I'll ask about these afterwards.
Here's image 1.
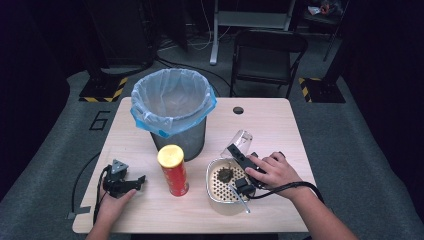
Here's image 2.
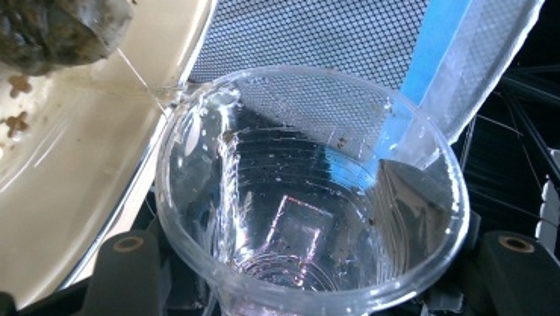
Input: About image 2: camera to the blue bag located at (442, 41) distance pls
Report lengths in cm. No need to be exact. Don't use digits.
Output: Eighteen centimetres
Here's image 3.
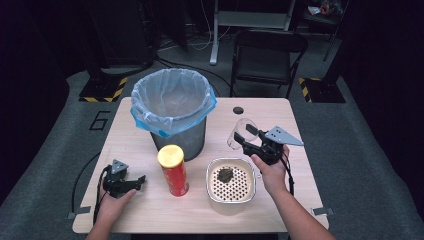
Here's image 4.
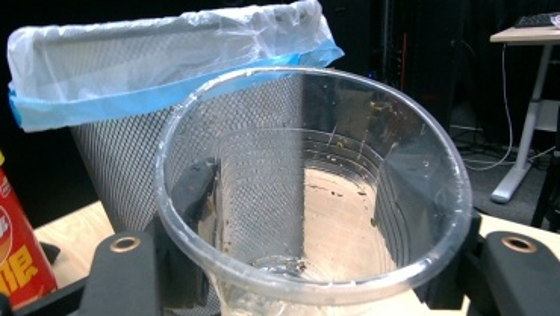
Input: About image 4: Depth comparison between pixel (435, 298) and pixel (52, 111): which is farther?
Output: Pixel (52, 111)
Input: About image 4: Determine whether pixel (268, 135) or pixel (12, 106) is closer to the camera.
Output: Pixel (268, 135)
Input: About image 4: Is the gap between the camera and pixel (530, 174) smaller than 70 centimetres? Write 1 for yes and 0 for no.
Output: 0
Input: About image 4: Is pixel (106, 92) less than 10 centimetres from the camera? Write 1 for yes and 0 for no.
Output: 0
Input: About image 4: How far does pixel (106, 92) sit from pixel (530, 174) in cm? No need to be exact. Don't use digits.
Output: Two hundred sixteen centimetres
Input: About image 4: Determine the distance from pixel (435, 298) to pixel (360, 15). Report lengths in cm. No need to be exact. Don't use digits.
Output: One hundred seventy-four centimetres
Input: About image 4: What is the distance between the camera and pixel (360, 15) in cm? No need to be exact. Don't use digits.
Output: One hundred sixty-one centimetres
